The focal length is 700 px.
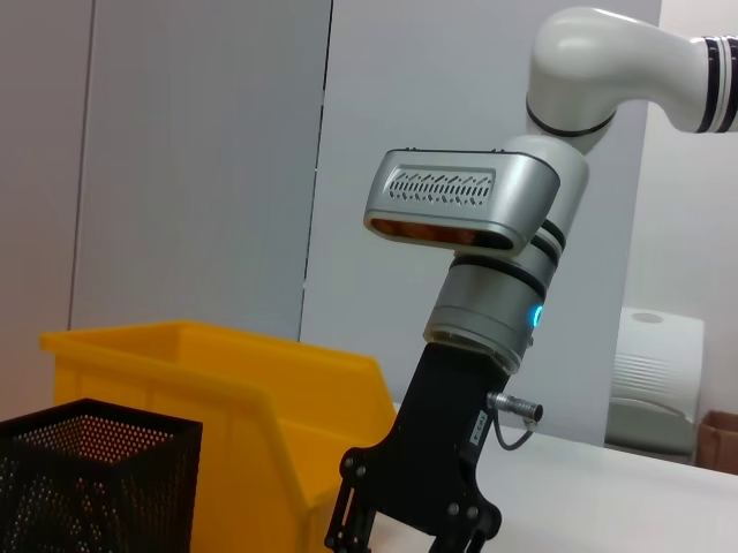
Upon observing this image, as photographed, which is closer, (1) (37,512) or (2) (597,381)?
(1) (37,512)

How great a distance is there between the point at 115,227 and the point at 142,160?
0.221 ft

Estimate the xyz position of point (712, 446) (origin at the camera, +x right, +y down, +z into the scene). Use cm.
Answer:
(116.2, 55.5, 235.1)

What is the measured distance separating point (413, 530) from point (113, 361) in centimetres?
24.7

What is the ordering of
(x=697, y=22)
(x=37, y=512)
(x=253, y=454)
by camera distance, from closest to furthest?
(x=37, y=512) < (x=253, y=454) < (x=697, y=22)

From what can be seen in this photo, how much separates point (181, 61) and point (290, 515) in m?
0.460

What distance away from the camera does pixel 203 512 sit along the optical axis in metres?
0.421

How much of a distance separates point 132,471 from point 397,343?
0.635m

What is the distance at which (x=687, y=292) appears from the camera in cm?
278.6

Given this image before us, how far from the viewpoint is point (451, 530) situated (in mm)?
326

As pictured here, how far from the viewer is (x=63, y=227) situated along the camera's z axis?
1.861 ft

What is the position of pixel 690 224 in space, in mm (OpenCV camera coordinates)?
(1285, -217, 2772)

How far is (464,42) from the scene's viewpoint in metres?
0.881

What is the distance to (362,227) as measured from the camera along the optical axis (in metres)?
0.925

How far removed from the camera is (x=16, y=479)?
0.300m

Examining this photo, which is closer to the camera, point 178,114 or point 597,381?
point 178,114

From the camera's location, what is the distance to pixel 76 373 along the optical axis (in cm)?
46.4

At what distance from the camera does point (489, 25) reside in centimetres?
87.1

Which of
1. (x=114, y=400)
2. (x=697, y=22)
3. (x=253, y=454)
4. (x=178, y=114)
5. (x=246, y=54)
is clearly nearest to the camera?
(x=253, y=454)

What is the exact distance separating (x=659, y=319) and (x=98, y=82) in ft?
8.516

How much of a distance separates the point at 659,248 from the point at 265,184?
236.9 cm

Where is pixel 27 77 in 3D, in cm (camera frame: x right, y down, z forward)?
(-24.5, -14.8, 52.1)

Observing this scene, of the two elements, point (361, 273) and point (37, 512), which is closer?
point (37, 512)
